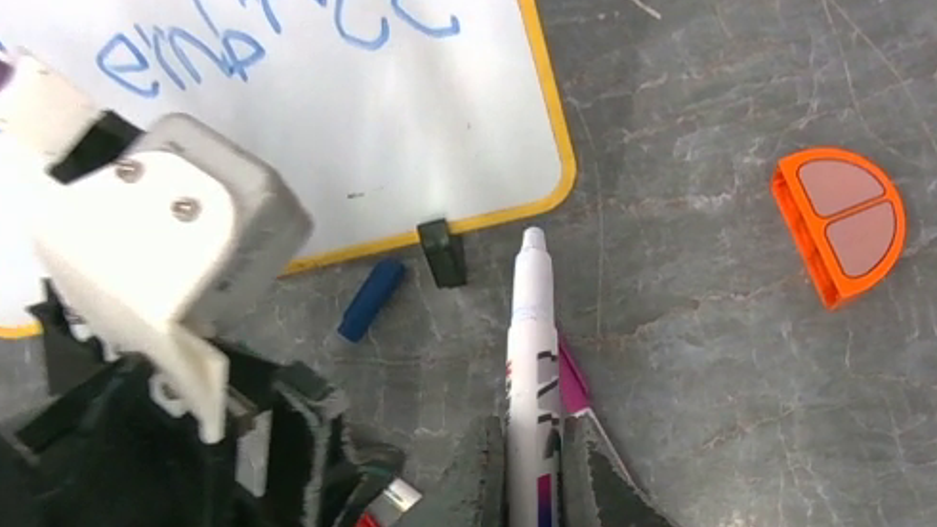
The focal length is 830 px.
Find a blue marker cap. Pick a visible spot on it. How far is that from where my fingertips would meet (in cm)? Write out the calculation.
Where the fingertips would meet: at (541, 434), depth ≈ 14.9 cm
Blue marker cap: at (386, 277), depth ≈ 38.2 cm
Ahead = object depth − fingertip depth = 38.2 − 14.9 = 23.3 cm
Right of the fingertips ≈ -7.4 cm
Down from the fingertips ≈ -4.6 cm
Straight-line distance = √(ahead² + right² + down²) = √(23.3² + (-7.4)² + (-4.6)²) = 24.9 cm
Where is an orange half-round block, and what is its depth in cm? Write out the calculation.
Position in the image: (834, 191)
Opposite edges: (815, 149), (877, 283)
Size in the image = √((877 − 815)² + (283 − 149)²) = 148 px
Real size ≈ 6.0 cm
Distance = focal length × real size ÷ size in the image = 830 × 6.0 ÷ 148 = 33.6 cm
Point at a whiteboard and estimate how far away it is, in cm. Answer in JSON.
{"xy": [300, 10], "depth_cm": 30.7}
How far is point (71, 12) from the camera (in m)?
0.305
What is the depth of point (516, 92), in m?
0.329
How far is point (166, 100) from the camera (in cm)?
32.6
